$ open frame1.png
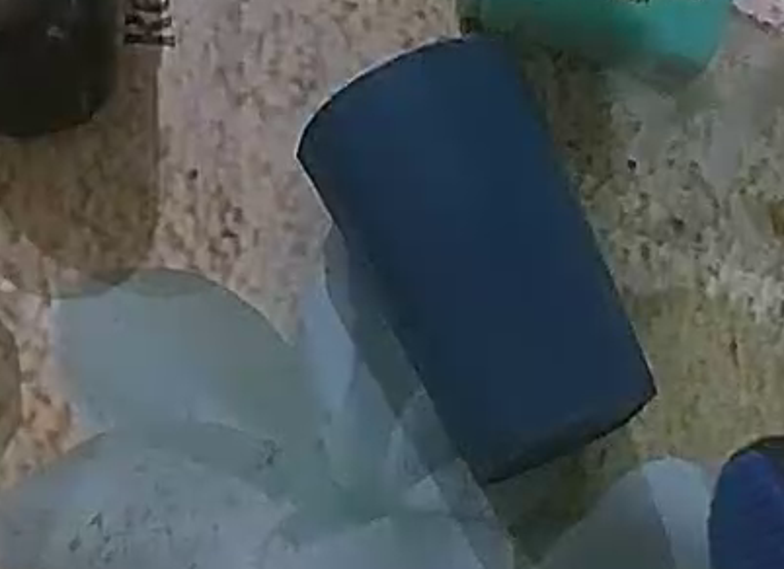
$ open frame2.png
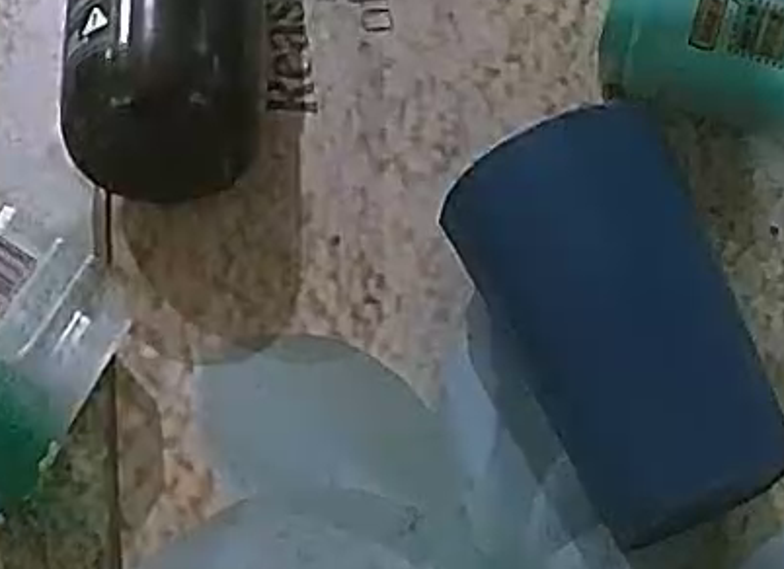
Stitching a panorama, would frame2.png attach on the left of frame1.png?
yes
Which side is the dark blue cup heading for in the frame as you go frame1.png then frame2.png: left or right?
right
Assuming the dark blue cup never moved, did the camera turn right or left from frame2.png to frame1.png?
right
